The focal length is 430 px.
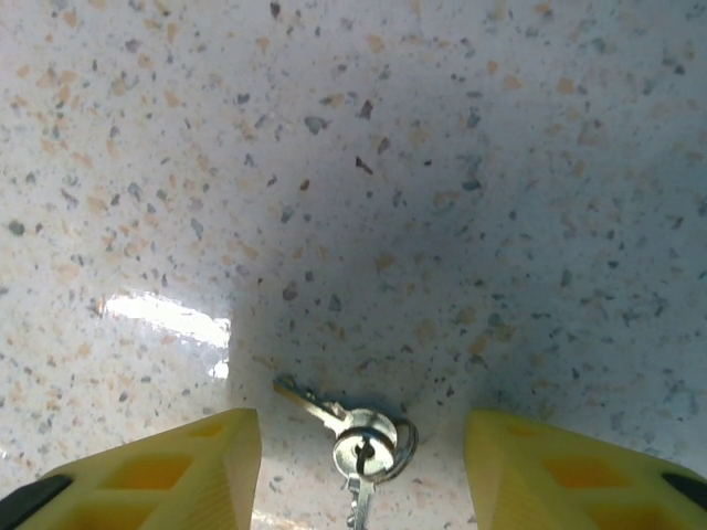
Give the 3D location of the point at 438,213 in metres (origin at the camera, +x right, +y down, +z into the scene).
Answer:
(0.016, -0.011, 0.084)

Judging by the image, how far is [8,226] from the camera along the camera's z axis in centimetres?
9.5

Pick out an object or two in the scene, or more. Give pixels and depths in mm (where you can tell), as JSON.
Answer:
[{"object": "ring", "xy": [377, 441]}, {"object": "key", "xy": [317, 405], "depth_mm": 97}]

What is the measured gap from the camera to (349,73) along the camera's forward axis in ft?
0.26

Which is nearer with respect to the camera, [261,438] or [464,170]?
[464,170]

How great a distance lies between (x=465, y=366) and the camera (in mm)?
92

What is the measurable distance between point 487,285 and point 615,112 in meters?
0.04

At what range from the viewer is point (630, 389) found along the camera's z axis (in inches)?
3.50

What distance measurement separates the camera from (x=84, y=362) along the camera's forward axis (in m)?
0.10

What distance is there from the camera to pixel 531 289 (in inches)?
3.38

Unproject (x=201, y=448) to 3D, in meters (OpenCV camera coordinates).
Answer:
(-0.026, 0.030, 0.072)

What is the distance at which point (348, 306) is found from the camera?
3.58 inches

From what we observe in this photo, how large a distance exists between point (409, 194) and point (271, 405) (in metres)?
0.06

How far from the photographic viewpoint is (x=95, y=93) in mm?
85

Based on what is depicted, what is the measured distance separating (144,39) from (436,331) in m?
0.08
